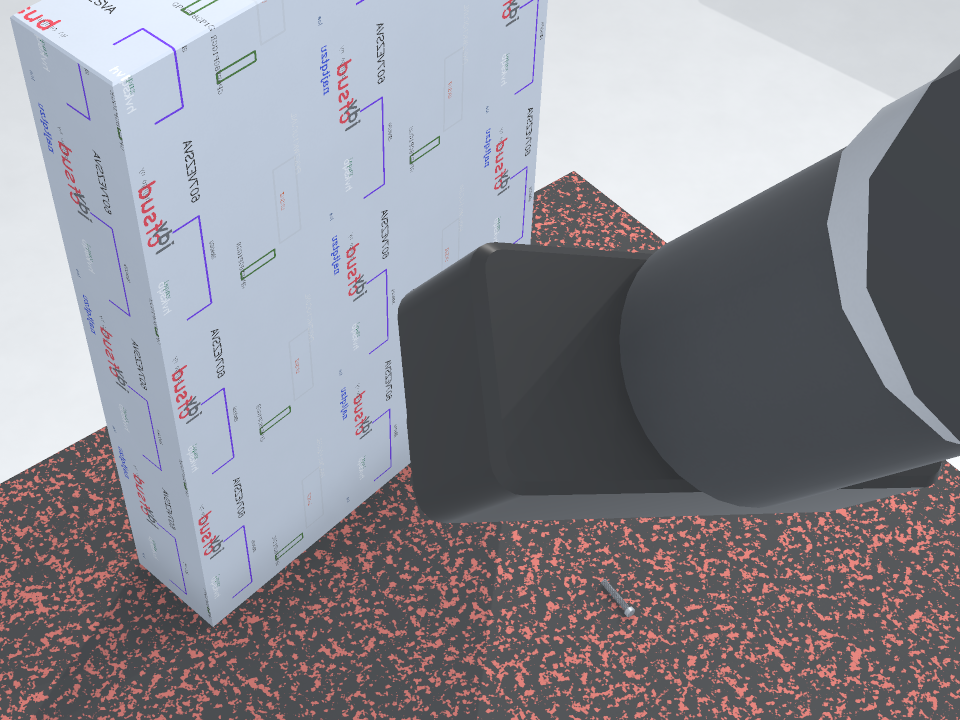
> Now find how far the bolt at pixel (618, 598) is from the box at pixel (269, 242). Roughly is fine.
about 9 inches
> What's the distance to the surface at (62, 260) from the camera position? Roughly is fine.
about 74 inches
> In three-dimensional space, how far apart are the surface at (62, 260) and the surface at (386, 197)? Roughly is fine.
about 53 inches
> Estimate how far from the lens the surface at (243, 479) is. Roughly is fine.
about 25 inches
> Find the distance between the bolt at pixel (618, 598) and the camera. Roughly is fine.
about 27 inches
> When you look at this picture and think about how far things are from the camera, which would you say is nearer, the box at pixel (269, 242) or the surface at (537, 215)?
the box at pixel (269, 242)
